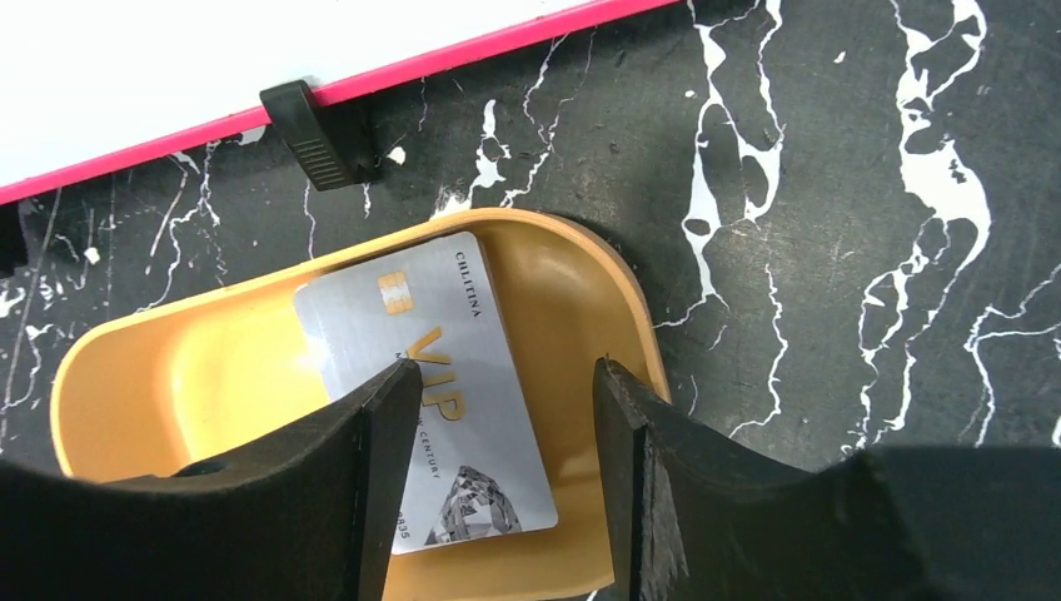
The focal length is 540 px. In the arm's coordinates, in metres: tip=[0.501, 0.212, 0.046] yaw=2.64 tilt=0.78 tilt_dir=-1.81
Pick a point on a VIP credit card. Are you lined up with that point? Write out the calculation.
VIP credit card: pixel (407, 306)
Where the gripper would land if lowered vertically: (503, 369)
Offset right in the picture ≈ -0.027 m
Offset up in the picture ≈ 0.017 m
Picture right, in the arm's axes = (cos(yaw), sin(yaw)) = (cos(2.64), sin(2.64)) = (-0.877, 0.481)
Picture up, in the arm's axes = (-sin(yaw), cos(yaw)) = (-0.481, -0.877)
Move = offset right × picture right + offset up × picture up = -0.027 × (-0.877, 0.481) + 0.017 × (-0.481, -0.877) = (0.016, -0.028) m
Goal = tip + move = (0.501, 0.212) + (0.016, -0.028) = (0.517, 0.184) m
Distance to move = √(0.016² + (-0.028)²) = 0.032 m
Lined up (within 0.02 m)? 0.032 ≥ 0.02, so no
